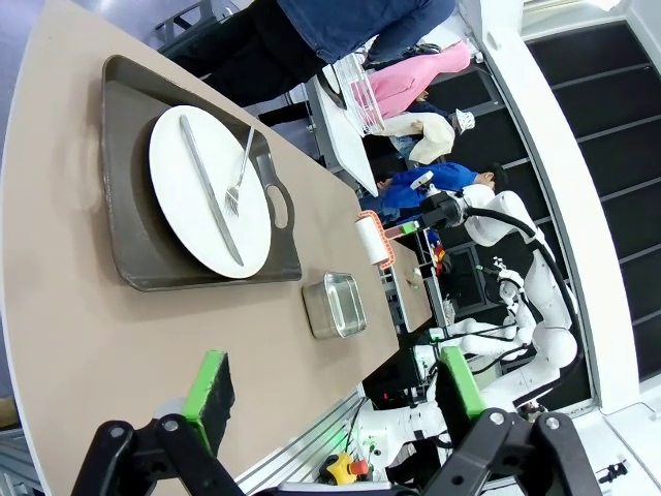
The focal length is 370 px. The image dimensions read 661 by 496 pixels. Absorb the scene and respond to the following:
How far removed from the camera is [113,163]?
1.148 feet

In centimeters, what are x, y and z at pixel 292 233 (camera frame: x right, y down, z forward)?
(-6.7, -3.8, 68.6)

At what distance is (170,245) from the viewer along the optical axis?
1.337 feet

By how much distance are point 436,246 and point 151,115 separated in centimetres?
465.7

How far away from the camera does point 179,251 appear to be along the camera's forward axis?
418 mm

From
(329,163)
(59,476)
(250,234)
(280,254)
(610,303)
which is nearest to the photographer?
(59,476)

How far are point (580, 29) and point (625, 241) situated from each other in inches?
121.34

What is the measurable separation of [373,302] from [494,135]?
14.899ft

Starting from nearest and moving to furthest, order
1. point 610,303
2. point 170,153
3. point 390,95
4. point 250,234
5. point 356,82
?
1. point 170,153
2. point 250,234
3. point 356,82
4. point 390,95
5. point 610,303

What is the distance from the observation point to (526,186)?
453.8cm

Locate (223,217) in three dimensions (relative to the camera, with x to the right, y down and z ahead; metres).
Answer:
(-0.144, -0.049, 0.494)

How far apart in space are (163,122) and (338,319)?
0.488 meters

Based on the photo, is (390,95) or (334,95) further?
(390,95)

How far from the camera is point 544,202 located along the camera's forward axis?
4425 millimetres

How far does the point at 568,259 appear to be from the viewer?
415.9cm

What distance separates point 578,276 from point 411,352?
10.682ft

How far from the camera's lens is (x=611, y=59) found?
3.660 m

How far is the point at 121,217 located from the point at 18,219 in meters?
0.120

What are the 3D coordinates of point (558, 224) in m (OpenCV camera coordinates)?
(2.951, -0.373, 4.224)

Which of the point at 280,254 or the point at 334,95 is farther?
the point at 334,95

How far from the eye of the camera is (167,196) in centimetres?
40.3

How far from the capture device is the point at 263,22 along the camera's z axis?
3.326 ft

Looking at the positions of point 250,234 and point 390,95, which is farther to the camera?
point 390,95
